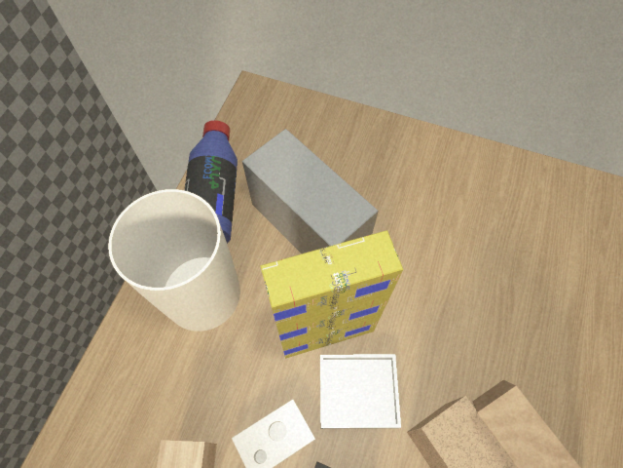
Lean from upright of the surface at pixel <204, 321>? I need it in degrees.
Around 2 degrees
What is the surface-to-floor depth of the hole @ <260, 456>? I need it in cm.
Around 1.5 centimetres
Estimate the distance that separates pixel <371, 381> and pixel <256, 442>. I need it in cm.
Around 11.8 centimetres
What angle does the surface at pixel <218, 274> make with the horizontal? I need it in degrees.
Around 89 degrees
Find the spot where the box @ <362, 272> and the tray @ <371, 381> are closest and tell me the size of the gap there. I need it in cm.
Around 0.9 centimetres
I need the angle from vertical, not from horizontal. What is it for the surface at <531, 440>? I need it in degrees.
Around 71 degrees
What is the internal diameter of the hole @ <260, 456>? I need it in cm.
Around 1.1 centimetres
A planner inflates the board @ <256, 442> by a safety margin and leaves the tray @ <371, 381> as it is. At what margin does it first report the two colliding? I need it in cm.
Around 0.9 centimetres
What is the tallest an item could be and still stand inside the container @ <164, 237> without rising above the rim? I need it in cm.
Around 13.1 centimetres
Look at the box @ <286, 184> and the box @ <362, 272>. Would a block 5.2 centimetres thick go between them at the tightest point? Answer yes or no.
No
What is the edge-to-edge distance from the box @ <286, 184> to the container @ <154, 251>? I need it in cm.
Around 6.2 centimetres
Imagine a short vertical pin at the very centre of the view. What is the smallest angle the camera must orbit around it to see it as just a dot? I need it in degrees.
Around 25 degrees
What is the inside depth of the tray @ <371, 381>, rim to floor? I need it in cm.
Around 1.1 centimetres
